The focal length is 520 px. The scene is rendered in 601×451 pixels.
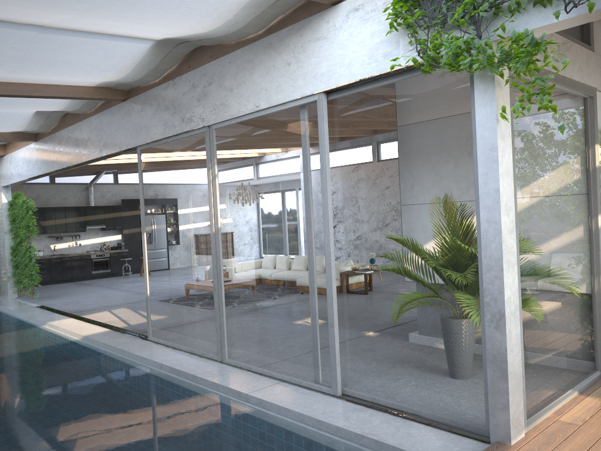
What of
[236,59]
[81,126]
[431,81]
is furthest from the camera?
[81,126]

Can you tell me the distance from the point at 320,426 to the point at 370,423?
0.41m

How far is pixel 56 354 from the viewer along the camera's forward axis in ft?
23.2

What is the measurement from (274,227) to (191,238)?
1.59m

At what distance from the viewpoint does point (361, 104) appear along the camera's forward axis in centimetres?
442

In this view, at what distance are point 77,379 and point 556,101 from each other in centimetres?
562

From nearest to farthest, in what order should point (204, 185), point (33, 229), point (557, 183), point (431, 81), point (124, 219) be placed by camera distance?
1. point (431, 81)
2. point (557, 183)
3. point (204, 185)
4. point (33, 229)
5. point (124, 219)

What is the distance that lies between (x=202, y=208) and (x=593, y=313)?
13.9 feet

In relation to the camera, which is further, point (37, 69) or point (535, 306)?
point (37, 69)

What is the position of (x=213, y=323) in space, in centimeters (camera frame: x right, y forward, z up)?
(-102, 611, -115)

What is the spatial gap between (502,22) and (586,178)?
6.88 ft

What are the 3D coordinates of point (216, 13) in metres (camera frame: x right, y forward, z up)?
(-0.76, 4.68, 1.91)

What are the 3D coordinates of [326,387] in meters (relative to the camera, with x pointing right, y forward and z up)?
(0.24, 4.78, -1.49)

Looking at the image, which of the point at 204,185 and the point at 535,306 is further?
the point at 204,185

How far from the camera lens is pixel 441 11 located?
3.58 metres

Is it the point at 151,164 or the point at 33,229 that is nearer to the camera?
the point at 151,164

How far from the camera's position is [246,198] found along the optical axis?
5532 mm

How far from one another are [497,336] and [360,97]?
7.23 feet

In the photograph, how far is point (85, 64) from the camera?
5.92 meters

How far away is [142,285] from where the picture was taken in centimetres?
1409

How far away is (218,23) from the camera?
4.92m

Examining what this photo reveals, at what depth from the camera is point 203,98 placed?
19.7 ft

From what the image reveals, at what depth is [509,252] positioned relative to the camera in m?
3.54
